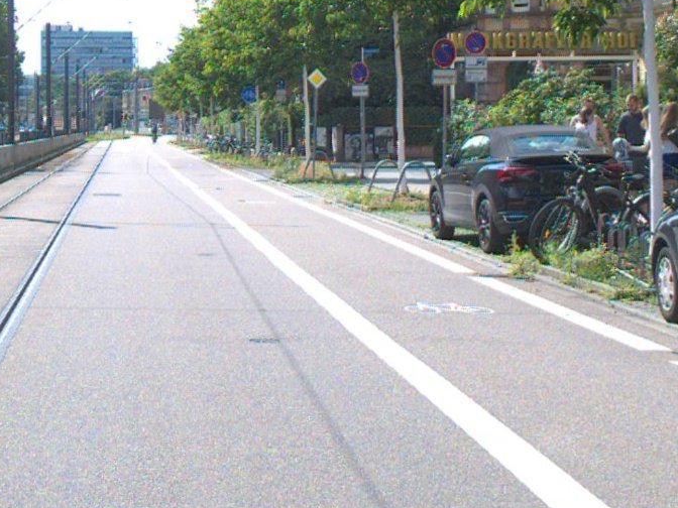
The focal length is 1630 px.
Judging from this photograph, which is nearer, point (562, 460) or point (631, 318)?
point (562, 460)

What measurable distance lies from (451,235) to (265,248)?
10.9 feet

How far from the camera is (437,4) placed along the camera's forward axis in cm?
3260

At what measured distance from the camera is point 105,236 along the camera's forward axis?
2337 cm

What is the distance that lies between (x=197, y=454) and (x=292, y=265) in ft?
35.9

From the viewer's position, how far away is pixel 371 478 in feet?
24.5

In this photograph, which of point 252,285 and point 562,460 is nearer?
point 562,460

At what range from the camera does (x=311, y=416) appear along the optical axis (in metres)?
9.00

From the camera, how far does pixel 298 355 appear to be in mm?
11356

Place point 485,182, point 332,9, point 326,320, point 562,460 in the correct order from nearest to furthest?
point 562,460
point 326,320
point 485,182
point 332,9

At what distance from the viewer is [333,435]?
27.7ft

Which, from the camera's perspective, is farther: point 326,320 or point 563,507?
point 326,320

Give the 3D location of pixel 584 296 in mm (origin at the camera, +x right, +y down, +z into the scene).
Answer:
(2318, 378, 15973)

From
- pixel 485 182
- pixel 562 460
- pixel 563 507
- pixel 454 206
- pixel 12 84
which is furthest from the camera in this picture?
pixel 12 84

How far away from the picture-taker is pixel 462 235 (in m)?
23.7

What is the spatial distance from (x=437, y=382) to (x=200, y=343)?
233 cm

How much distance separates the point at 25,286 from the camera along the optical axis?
51.5ft

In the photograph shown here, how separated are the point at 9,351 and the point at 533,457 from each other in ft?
14.6

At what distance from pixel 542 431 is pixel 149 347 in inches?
152

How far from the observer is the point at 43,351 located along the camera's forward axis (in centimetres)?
1129

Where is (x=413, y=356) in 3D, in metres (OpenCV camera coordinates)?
(0.50, 0.66, 11.40)

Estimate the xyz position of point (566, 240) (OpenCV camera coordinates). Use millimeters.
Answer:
(2593, -160, 19208)

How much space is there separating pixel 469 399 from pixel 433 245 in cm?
1275
